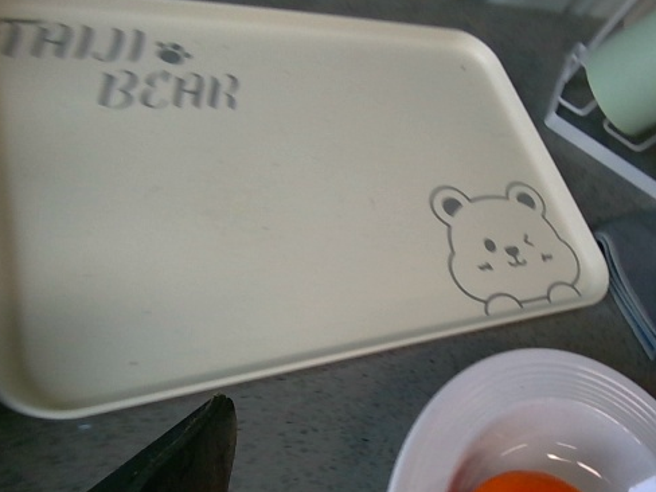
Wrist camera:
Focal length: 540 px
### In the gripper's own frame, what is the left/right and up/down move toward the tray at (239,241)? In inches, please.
left 3.9 inches / down 2.1 inches

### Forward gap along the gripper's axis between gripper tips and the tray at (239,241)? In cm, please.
roughly 20.6 centimeters

